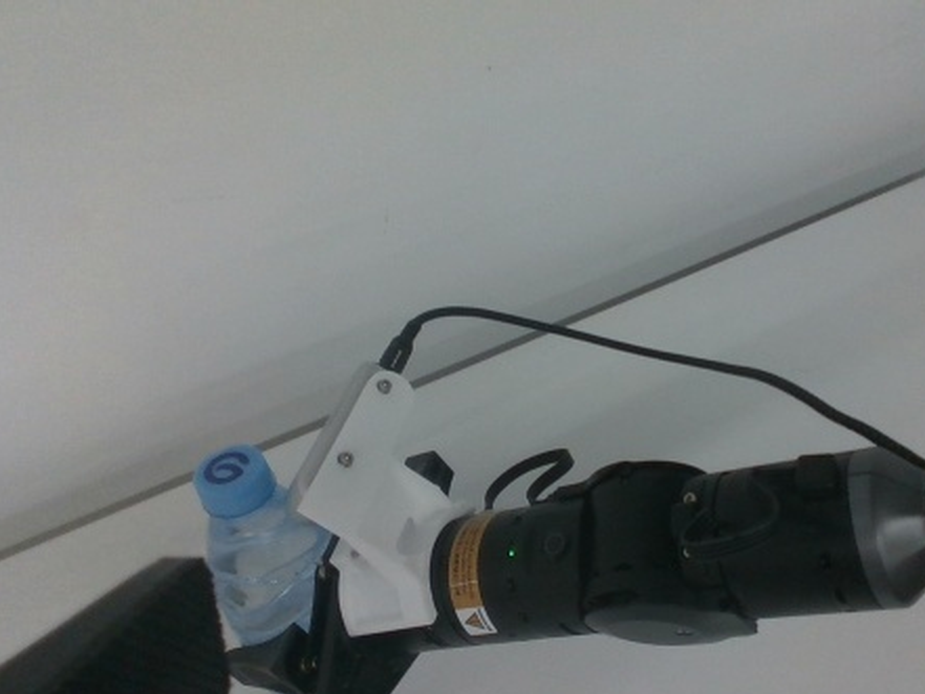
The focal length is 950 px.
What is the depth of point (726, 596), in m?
0.34
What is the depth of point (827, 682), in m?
0.55
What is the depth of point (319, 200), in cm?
60.6
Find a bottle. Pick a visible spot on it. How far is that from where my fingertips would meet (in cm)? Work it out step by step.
Where the fingertips would meet: at (590, 610), depth ~ 11.9 cm
Bottle: at (265, 544), depth ~ 42.7 cm
Forward = object depth - fingertip depth = 42.7 - 11.9 = 30.8 cm
Right of the fingertips ~ -13.6 cm
Down from the fingertips ~ 4.4 cm
Straight-line distance = sqrt(forward**2 + right**2 + down**2) = sqrt(30.8**2 + (-13.6)**2 + 4.4**2) = 34.0 cm
